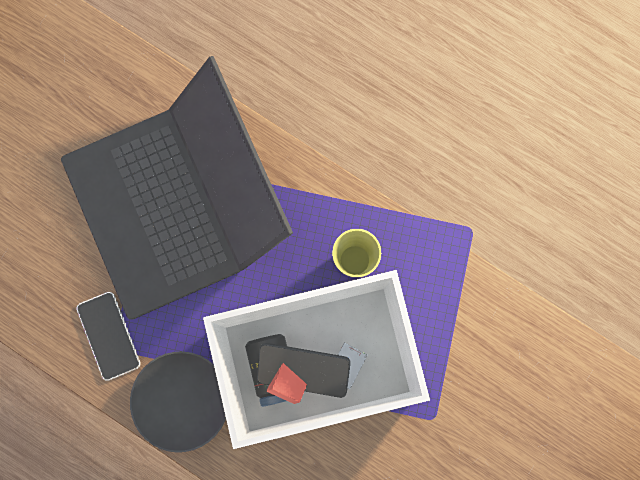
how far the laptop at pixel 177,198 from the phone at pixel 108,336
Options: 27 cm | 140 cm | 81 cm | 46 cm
27 cm
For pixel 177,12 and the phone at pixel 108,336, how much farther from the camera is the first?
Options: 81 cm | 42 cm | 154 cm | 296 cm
81 cm
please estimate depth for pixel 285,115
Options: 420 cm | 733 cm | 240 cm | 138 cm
240 cm
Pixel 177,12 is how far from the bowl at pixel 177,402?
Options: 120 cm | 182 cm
120 cm
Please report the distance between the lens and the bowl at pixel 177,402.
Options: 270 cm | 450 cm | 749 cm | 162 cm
162 cm
